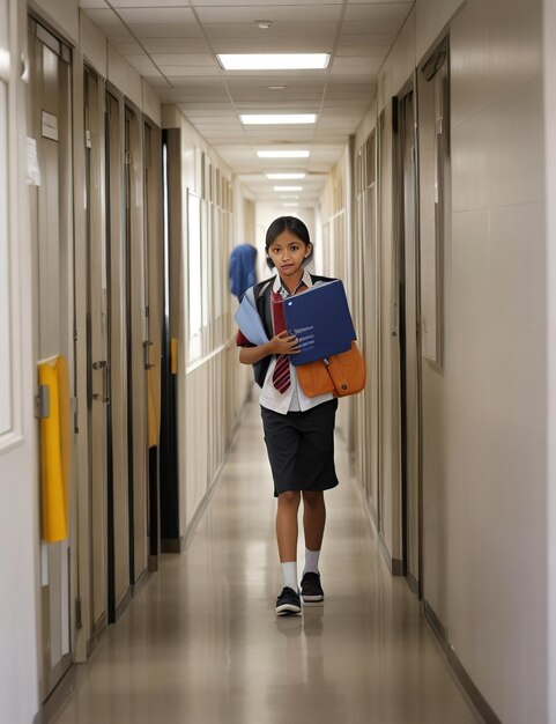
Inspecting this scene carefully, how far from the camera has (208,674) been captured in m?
4.67

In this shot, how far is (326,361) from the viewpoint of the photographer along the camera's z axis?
551cm

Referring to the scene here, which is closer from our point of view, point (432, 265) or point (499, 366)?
point (499, 366)

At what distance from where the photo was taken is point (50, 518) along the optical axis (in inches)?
161

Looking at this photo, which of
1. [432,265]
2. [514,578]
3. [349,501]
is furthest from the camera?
[349,501]

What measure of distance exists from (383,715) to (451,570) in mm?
731

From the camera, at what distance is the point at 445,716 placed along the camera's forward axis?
13.5 feet

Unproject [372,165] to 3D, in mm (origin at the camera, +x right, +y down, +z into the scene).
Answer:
(675, -1394, 7969)

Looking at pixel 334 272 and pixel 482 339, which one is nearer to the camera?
pixel 482 339

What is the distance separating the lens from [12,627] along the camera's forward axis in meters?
3.68

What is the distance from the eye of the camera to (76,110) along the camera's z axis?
4.68 m

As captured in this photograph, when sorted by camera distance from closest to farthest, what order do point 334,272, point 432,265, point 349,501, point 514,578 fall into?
point 514,578 < point 432,265 < point 349,501 < point 334,272

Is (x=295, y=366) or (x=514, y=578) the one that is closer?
(x=514, y=578)

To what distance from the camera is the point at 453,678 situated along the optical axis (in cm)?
454

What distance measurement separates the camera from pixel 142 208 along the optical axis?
650cm

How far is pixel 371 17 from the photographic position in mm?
5473

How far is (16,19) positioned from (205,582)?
3521mm

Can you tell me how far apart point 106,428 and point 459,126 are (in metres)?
2.29

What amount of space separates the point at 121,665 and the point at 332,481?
1.50m

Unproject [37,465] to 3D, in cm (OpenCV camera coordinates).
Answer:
(-87, 38, 406)

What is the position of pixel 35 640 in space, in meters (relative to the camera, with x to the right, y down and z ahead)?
(-0.87, 0.99, 3.99)

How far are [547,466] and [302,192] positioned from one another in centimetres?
1477

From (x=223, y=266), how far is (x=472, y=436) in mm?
8532
